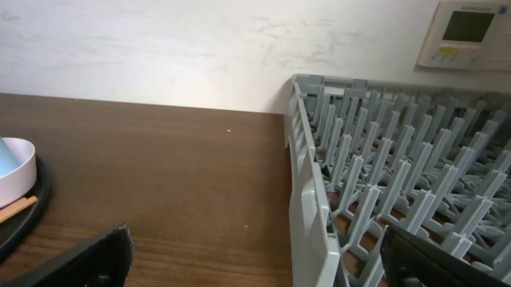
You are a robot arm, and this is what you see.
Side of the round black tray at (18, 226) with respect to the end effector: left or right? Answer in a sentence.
Pretty sure it's left.
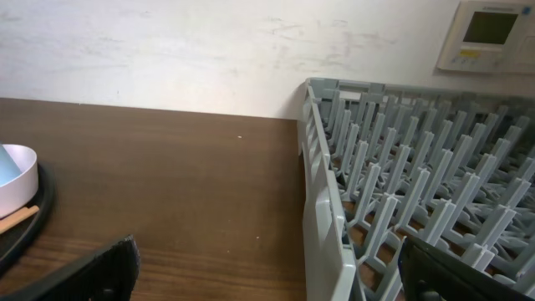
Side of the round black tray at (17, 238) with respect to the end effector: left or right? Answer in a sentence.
Pretty sure it's left.
